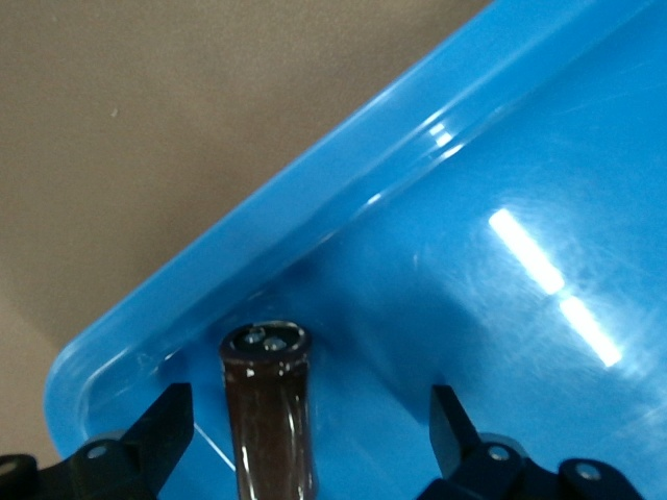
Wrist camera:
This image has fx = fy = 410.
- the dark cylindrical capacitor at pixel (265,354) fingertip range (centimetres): 5.4
